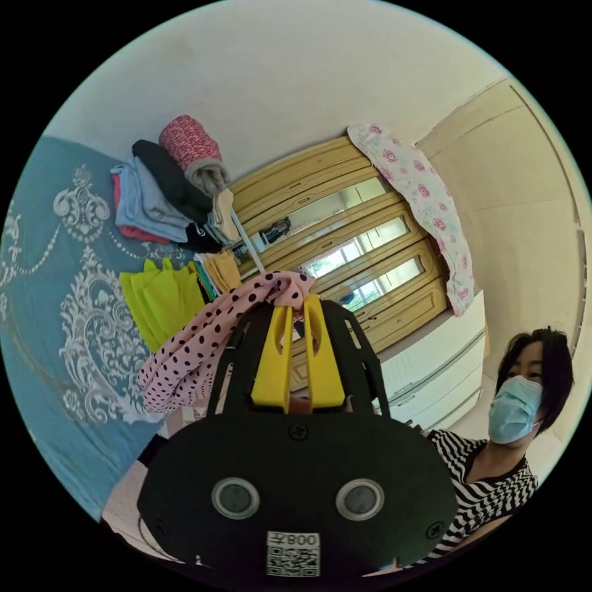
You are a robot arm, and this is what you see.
Comparing pixel <311, 451> and pixel <416, 178>, the smaller distance from the camera belongs to pixel <311, 451>.
Pixel <428, 215> lies at a distance from pixel <390, 348> of about 124.6cm.
Pixel <364, 181> appears at a camera distance of 116.2cm.
Measured from the camera, pixel <390, 348> is 145.7cm away.
Going straight from pixel <416, 178> to pixel <279, 218> covers 127.9cm.
Pixel <279, 218> lies at roughly 120.0cm from the camera.
Taking depth into account, pixel <386, 361> and pixel <311, 451> are 161.7cm apart.
